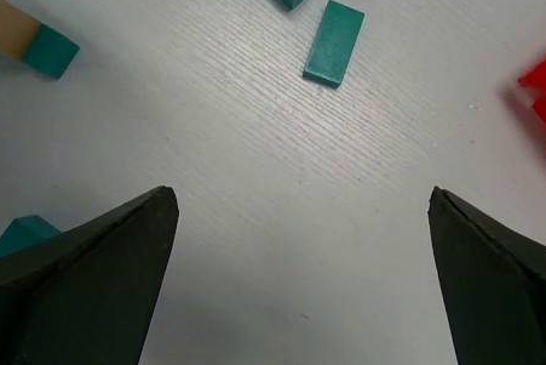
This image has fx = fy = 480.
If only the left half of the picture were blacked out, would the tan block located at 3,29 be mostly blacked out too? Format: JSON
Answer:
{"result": "yes"}
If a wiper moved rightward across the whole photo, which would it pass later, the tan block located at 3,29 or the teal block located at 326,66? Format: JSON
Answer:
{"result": "the teal block"}
